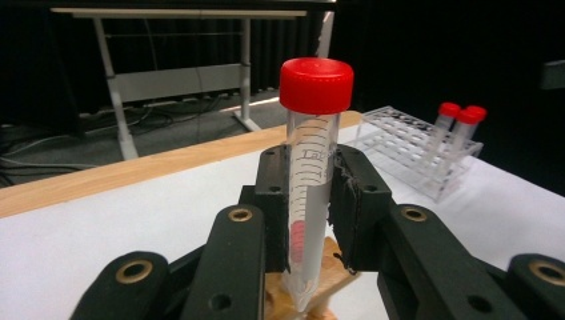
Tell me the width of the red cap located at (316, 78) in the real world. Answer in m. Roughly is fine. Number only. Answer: 0.02
